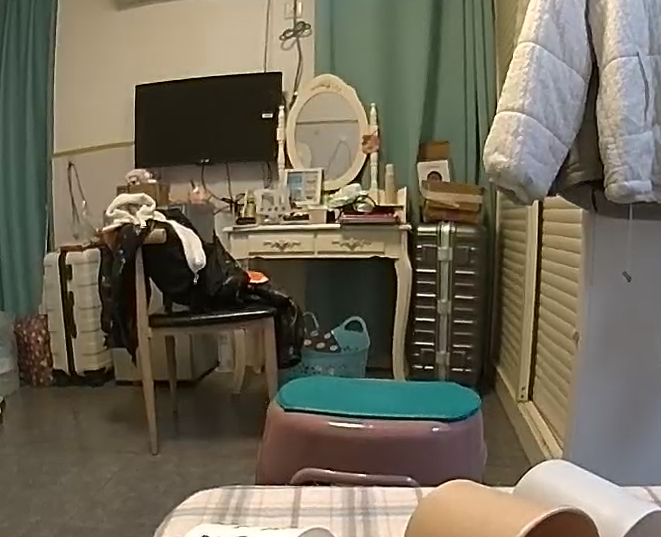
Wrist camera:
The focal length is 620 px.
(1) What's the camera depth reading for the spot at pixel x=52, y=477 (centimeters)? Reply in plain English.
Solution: The spot at pixel x=52, y=477 sits about 170 cm away.
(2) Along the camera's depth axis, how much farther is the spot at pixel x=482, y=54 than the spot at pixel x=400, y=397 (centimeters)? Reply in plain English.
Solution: Approximately 179 cm.
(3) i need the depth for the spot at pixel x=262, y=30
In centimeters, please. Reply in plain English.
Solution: About 286 cm.
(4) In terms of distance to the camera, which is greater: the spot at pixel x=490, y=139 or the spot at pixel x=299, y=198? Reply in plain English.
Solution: The spot at pixel x=299, y=198, by depth.
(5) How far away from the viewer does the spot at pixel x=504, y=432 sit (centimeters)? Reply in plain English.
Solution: I'd estimate 204 cm.
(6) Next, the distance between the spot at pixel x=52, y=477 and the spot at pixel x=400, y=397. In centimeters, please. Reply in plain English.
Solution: They're about 132 cm apart.
